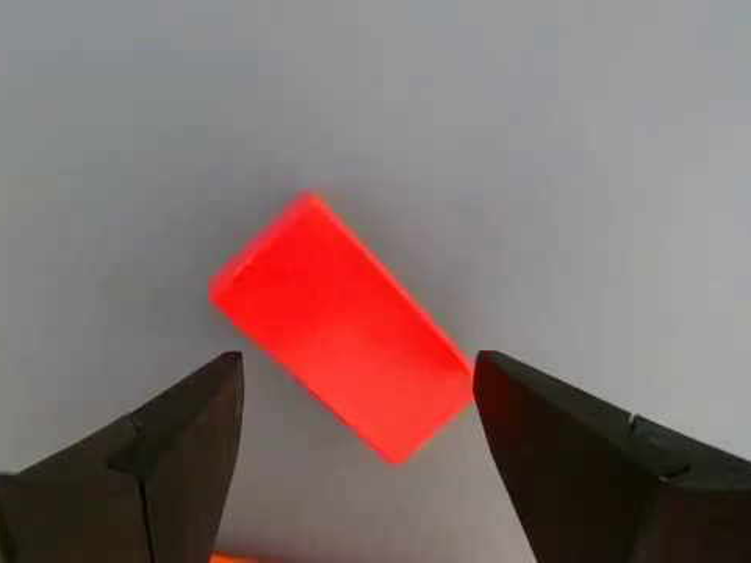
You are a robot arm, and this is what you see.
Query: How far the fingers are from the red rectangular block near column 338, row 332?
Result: approximately 0.9 cm
